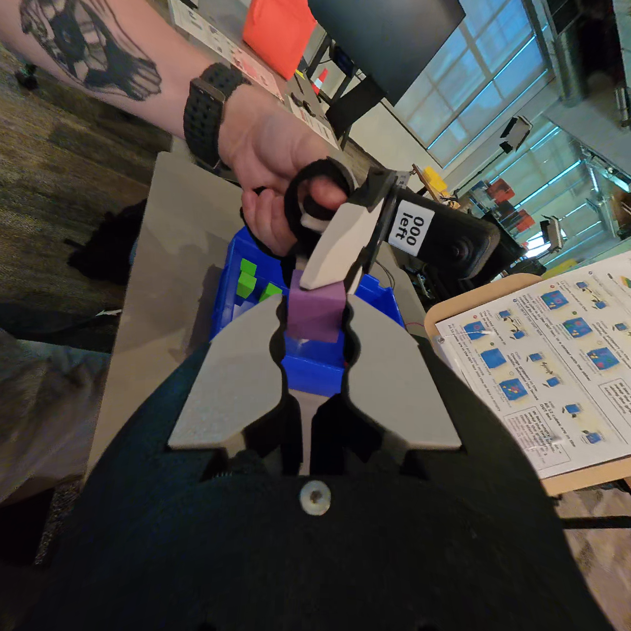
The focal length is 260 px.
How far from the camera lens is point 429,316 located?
54.0 centimetres

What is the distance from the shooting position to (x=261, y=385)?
0.255ft

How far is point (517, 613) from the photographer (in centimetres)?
3.8

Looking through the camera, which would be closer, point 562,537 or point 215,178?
point 562,537

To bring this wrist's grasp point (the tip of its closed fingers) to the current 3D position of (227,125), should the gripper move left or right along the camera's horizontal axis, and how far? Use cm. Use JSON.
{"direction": "left", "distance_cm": 7.0}

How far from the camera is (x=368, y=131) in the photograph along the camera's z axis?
15.972 feet

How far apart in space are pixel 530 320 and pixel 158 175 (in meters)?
0.687

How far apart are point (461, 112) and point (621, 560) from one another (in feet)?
21.743

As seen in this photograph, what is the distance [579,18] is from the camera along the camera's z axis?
11.451ft

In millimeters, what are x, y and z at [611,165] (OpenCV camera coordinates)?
(4534, -2301, 4060)

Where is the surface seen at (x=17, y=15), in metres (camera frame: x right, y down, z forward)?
(-0.213, -0.214, 0.189)

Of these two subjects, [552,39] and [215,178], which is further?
[552,39]

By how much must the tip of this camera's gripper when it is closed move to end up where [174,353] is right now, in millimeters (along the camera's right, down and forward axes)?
(-159, 52, 155)

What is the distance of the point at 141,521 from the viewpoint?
0.047 meters

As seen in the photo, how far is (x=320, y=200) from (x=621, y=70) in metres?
6.154

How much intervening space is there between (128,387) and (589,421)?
2.057 feet

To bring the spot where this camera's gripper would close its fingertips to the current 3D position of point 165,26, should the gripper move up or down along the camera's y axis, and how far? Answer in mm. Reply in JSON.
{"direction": "up", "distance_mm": 211}

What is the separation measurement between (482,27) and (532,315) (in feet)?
19.706

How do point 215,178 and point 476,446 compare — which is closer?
point 476,446

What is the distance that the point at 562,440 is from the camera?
408mm

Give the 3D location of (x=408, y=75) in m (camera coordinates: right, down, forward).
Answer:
(1.082, -2.773, 3.062)

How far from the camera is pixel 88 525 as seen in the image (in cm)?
4.9

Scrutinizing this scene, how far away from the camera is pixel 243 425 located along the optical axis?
0.067m

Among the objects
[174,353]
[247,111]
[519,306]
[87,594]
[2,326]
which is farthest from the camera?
[2,326]

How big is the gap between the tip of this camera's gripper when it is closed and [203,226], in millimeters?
365

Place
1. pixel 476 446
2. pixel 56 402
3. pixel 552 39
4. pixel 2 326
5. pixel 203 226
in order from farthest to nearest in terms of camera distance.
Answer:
pixel 552 39, pixel 2 326, pixel 203 226, pixel 56 402, pixel 476 446

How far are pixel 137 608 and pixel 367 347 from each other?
0.251 feet
